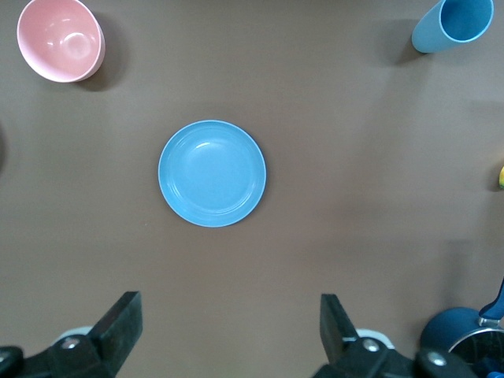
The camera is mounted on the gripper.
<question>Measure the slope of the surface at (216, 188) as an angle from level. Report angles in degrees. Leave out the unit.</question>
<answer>2</answer>
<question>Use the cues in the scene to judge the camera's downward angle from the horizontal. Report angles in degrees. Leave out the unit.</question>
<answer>81</answer>
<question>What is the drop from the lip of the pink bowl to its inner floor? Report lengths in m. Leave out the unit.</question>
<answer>0.043</answer>
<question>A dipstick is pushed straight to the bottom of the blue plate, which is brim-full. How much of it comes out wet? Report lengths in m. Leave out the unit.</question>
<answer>0.014</answer>
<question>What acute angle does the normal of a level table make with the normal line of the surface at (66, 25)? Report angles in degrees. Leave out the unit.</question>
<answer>23</answer>
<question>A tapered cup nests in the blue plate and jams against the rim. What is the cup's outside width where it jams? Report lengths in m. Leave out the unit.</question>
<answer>0.186</answer>
